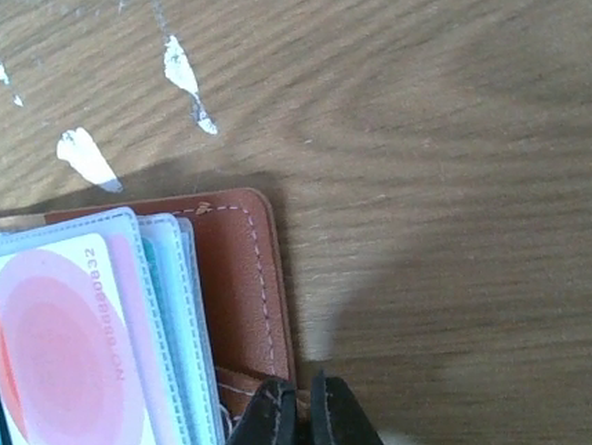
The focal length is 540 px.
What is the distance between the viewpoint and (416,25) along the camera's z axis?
0.088 meters

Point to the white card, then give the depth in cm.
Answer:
(66, 373), 11.5 cm

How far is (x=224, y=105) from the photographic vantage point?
0.107 metres

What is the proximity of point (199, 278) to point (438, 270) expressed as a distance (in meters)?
0.047

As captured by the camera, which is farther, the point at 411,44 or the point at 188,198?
the point at 188,198

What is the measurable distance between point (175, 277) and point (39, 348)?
42 millimetres

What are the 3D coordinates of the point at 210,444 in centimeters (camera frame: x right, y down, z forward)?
(-1.6, 4.2, 10.3)

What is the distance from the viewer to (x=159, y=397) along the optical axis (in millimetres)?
103

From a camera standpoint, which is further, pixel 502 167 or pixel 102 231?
pixel 102 231

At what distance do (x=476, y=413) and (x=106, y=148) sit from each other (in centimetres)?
9.5

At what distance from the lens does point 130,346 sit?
0.104 metres

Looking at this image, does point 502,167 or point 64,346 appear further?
point 64,346

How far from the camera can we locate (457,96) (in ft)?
0.282

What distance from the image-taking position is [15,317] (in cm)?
12.2

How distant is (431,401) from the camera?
94mm

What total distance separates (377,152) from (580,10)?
37 mm

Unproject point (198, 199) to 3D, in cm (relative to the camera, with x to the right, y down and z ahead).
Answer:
(-2.0, -0.5, 10.9)

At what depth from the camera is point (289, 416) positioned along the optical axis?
0.079 metres
